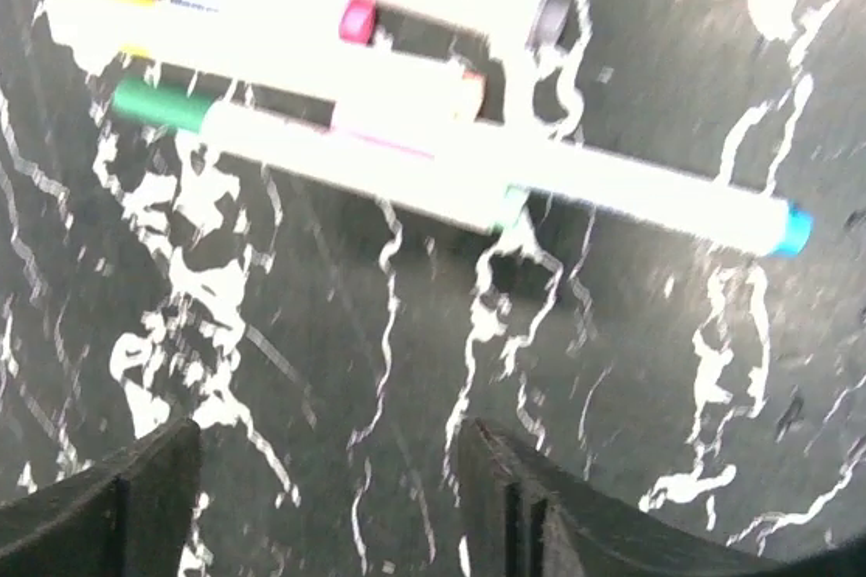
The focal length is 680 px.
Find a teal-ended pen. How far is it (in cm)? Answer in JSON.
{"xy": [457, 193], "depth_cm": 18.5}
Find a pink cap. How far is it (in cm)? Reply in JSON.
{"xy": [360, 10], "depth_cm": 16.8}
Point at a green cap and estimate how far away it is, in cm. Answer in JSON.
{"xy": [159, 106], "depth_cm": 19.4}
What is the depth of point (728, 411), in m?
0.194
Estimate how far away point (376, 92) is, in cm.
17.4
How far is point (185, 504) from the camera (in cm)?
12.1
